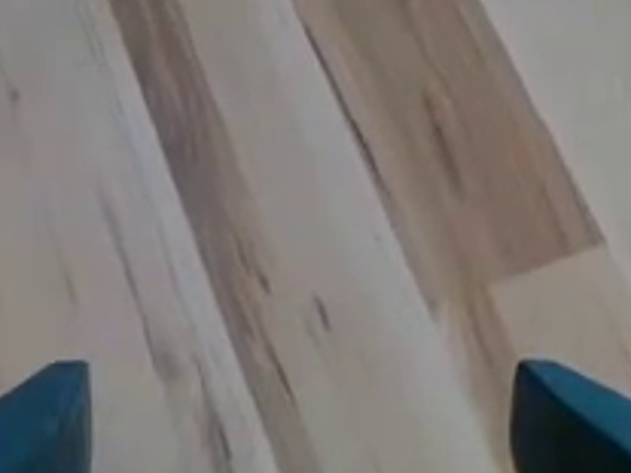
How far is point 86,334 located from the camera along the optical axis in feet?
0.74

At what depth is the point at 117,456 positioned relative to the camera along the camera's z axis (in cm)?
21.6

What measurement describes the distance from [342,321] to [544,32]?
0.09m

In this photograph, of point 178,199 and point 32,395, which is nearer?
point 32,395

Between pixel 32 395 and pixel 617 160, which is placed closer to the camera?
pixel 32 395

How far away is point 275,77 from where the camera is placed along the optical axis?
0.815ft

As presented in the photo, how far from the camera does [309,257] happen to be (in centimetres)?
23.2

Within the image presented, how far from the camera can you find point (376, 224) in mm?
235

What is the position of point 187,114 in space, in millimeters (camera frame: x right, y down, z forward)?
(-32, -30, 245)

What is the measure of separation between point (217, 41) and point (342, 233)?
0.06 metres

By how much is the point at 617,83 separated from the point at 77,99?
0.13 meters

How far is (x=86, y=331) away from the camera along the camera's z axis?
226mm

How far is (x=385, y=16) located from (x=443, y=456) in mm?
110

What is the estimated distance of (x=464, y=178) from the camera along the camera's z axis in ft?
0.78

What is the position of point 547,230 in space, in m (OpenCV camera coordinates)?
(0.053, -0.001, 0.235)

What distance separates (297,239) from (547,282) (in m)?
0.06

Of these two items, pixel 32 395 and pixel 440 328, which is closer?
pixel 32 395

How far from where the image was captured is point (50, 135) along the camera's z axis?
243mm

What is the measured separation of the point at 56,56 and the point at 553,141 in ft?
0.41

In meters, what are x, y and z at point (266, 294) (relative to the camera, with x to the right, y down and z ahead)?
(-0.012, 0.013, 0.229)

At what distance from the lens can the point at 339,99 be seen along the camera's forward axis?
0.808 ft
